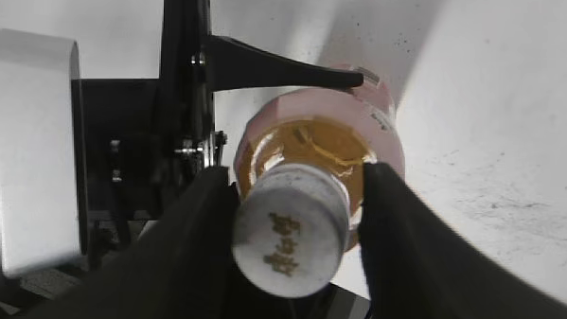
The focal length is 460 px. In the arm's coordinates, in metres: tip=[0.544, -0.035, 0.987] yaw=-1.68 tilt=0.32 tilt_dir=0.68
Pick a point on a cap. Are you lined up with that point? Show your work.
Cap: at (290, 239)
Spot straight below the gripper: (297, 198)
Gap right in the image ≈ 0.001 m
Gap up in the image ≈ -0.006 m
Image right, in the arm's axes = (cos(yaw), sin(yaw)) = (cos(-1.68), sin(-1.68)) = (-0.109, -0.994)
Image up, in the arm's axes = (-sin(yaw), cos(yaw)) = (0.994, -0.109)
Move = gap right * image right + gap up * image up = 0.001 * (-0.109, -0.994) + (-0.006) * (0.994, -0.109) = (-0.006, 0.000) m
New position = tip + move = (0.544, -0.035) + (-0.006, 0.000) = (0.538, -0.035) m
Distance to move = sqrt((-0.006)^2 + 0.000^2) = 0.006 m
Lined up (within 0.02 m)? 0.006 < 0.02, so yes
